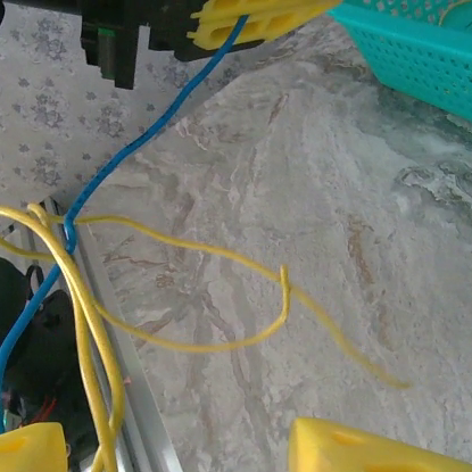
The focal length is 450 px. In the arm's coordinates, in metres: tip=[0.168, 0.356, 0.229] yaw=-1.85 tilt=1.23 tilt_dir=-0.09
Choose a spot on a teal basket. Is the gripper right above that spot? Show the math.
Teal basket: pixel (394, 29)
Going straight down, the gripper lands: below the image
Gap right in the image ≈ 0.128 m
Gap up in the image ≈ 0.294 m
Image right, in the arm's axes = (cos(yaw), sin(yaw)) = (cos(-1.85), sin(-1.85)) = (-0.276, -0.961)
Image up, in the arm's axes = (-sin(yaw), cos(yaw)) = (0.961, -0.276)
Move = gap right × image right + gap up × image up = 0.128 × (-0.276, -0.961) + 0.294 × (0.961, -0.276) = (0.247, -0.204) m
Goal = tip + move = (0.168, 0.356) + (0.247, -0.204) = (0.415, 0.152) m
Length of the move = √(0.247² + (-0.204)²) = 0.320 m
Lined up (within 0.02 m)? 0.320 ≥ 0.02, so no
